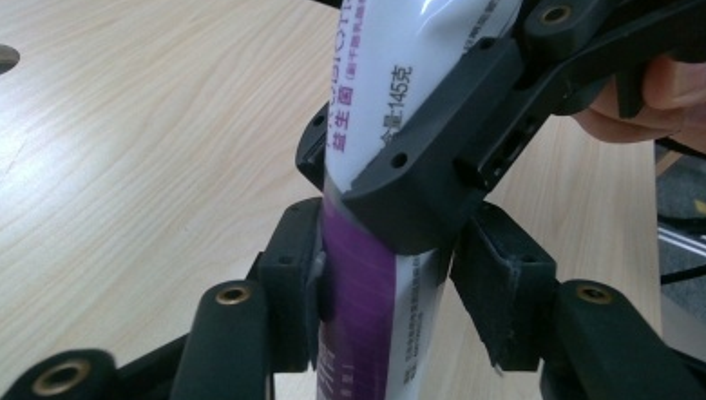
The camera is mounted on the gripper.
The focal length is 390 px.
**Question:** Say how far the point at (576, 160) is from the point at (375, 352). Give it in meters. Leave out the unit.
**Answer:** 0.289

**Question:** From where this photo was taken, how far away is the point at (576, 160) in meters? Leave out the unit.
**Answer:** 0.320

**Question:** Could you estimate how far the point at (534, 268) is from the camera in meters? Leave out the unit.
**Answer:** 0.069

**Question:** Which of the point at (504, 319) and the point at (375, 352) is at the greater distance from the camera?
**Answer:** point at (375, 352)

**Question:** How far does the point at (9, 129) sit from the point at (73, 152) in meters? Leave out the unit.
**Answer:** 0.051

